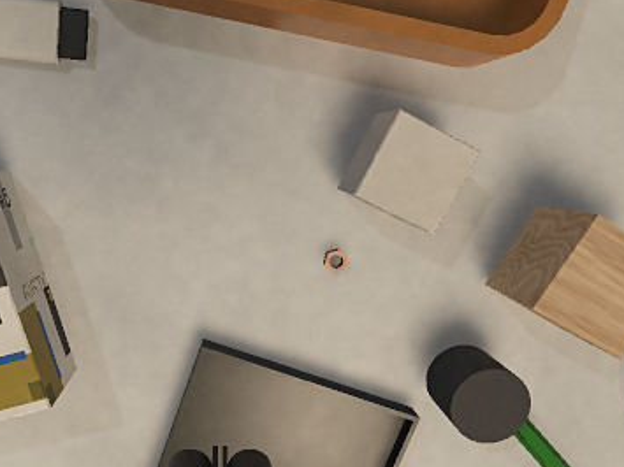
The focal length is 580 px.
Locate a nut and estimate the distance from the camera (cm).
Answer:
(338,267), 27.4 cm

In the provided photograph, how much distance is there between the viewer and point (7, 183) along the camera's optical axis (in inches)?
9.52

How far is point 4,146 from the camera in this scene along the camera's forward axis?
0.813ft

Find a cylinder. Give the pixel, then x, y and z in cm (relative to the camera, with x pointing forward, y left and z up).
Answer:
[478,394], at (26.2, -7.1, -7.1)

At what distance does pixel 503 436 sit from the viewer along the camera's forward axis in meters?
0.267

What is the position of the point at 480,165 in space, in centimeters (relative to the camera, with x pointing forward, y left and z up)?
(28.2, -7.5, 3.0)

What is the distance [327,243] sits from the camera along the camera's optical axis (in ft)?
0.906

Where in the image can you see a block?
[408, 169]

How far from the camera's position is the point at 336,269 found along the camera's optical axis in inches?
10.76

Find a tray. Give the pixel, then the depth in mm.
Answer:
[292, 431], 284 mm

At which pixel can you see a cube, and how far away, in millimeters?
(586,276), 249 millimeters

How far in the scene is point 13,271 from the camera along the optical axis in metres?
0.222

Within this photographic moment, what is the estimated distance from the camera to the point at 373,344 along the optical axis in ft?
0.940

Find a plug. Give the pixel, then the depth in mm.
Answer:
[23, 27], 234 mm

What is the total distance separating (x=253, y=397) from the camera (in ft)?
0.913
